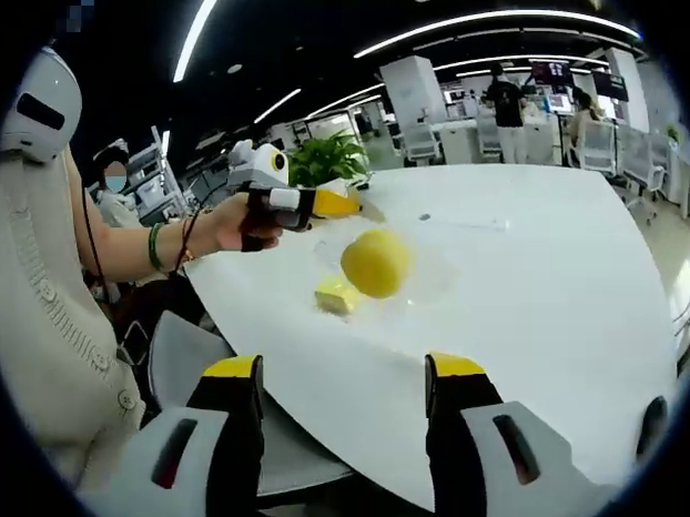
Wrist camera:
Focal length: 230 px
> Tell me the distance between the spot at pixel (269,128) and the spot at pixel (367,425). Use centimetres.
632.4 cm.
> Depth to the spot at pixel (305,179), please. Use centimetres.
90.6 cm.
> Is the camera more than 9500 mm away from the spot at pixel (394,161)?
No.
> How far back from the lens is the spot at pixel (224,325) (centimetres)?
54.4 cm.
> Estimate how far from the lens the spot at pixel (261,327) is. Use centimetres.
49.0 cm.
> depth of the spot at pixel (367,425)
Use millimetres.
245 mm.
